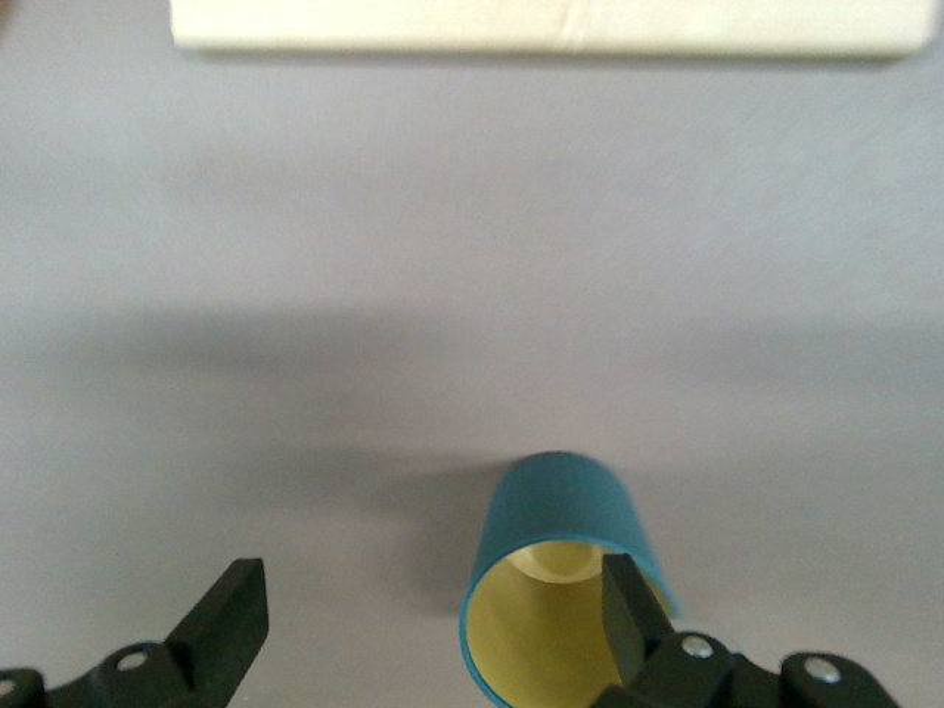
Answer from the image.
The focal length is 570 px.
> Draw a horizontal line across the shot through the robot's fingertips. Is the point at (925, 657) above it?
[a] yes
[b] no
[b]
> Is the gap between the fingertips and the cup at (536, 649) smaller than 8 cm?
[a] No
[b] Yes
[a]
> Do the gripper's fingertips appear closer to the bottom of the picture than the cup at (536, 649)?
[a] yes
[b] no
[b]
